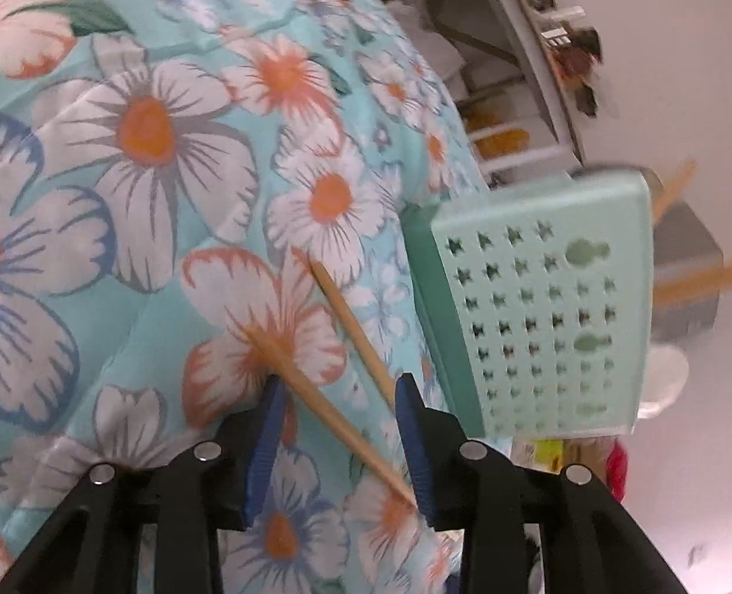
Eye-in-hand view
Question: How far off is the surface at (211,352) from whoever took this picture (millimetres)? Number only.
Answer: 86

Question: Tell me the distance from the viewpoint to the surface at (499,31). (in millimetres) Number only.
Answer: 1388

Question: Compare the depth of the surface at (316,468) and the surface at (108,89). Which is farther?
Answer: surface at (316,468)

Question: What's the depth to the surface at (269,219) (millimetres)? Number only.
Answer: 106

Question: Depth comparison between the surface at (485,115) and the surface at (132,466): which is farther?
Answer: surface at (485,115)

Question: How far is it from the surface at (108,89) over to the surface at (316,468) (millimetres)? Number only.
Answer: 129

